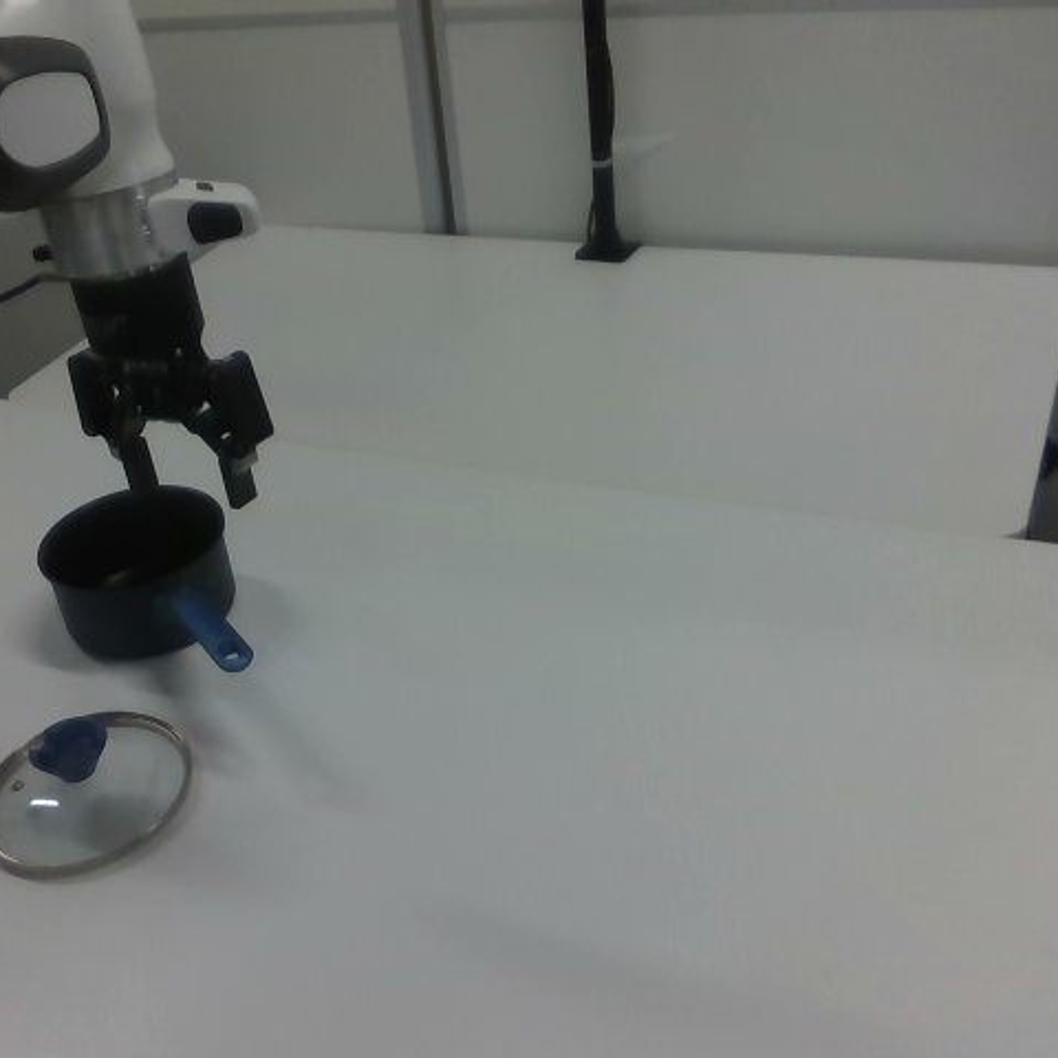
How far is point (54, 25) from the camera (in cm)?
73.2
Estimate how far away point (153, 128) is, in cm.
80.2
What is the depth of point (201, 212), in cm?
80.7
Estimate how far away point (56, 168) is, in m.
0.72
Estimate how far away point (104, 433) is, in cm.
92.5
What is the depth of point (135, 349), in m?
0.83
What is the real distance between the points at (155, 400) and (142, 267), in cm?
8.8
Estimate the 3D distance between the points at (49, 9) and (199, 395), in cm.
24.7
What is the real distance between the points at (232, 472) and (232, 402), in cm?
5.7
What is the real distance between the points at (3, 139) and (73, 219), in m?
0.10
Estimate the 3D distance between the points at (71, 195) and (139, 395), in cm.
14.1
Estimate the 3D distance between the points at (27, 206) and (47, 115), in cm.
5.0
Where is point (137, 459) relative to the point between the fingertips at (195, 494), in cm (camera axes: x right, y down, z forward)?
-4.2, -2.5, 1.2
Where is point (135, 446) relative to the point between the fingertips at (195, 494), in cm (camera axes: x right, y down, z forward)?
-4.3, -3.4, 0.9
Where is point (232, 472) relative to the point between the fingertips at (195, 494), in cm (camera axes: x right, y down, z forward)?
3.2, -1.3, -4.4
